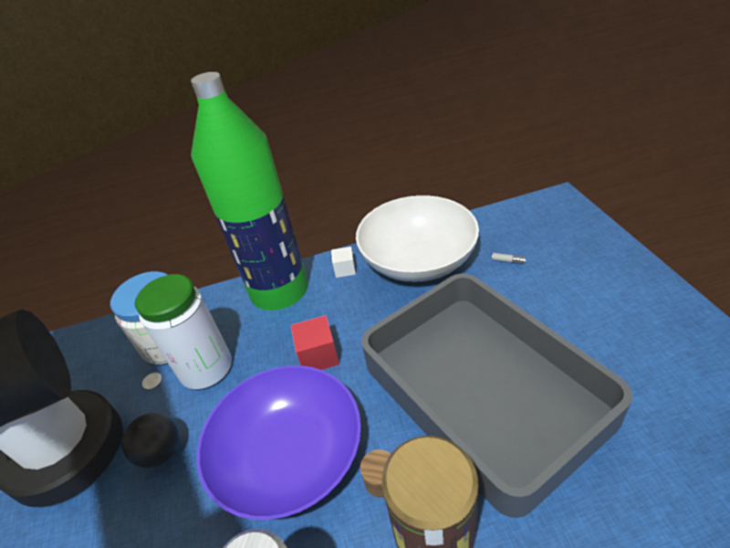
<question>From where this photo was taken, how far away is the bottle @ column 246, row 197 (millimetres)? Format: JSON</question>
<answer>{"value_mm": 568}</answer>
<question>What is the direct line distance between the cube @ column 315, row 343 and the battery @ column 508, row 258 (millimetres)? Format: JSON</question>
<answer>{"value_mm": 304}</answer>
<question>Looking at this photo, what's the depth of the ball @ column 150, row 440 (millimetres)? Format: JSON</question>
<answer>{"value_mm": 506}</answer>
<question>Tell me how far it is between the ball @ column 150, row 440 and the surface at column 188, row 265. Report lengths in millimetres. Format: JSON</question>
<answer>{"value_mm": 1559}</answer>
<question>Which of these two is further from the camera: the battery @ column 508, row 258, the surface at column 592, row 136? Format: JSON</question>
<answer>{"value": "surface at column 592, row 136"}</answer>
